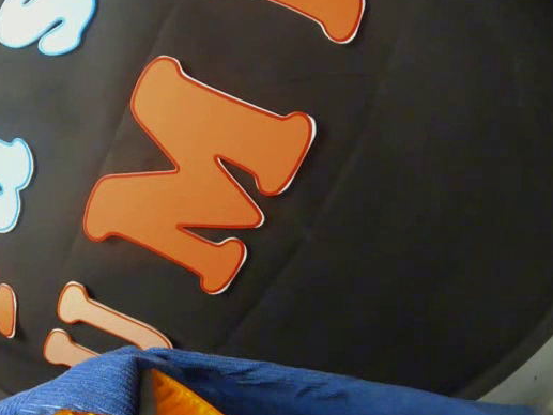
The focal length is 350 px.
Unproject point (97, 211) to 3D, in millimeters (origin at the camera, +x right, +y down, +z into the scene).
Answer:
(-328, 6, 575)

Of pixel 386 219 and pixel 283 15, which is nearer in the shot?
pixel 283 15

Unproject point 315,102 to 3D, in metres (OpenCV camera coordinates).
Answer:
(0.080, -0.202, 0.580)

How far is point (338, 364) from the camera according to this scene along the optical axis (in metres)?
0.729

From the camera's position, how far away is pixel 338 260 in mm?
652

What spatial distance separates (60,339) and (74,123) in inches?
22.65

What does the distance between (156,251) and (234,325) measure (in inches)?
9.28

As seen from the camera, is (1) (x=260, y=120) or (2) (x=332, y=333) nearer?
(1) (x=260, y=120)

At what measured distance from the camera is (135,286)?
61.7 centimetres

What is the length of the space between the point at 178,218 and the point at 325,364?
0.504m

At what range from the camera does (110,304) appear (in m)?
0.619

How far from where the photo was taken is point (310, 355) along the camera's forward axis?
0.707 meters

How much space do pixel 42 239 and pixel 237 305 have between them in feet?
1.432

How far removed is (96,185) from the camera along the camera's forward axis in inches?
22.25

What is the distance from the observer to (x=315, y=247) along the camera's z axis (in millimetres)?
640

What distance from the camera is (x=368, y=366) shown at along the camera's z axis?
0.745 meters

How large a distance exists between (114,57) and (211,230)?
15.85 inches

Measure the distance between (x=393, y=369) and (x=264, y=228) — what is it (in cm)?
55.6

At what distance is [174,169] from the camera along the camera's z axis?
578 millimetres

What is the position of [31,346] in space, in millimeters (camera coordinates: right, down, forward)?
(-587, 414, 643)

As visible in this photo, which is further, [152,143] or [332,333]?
[332,333]
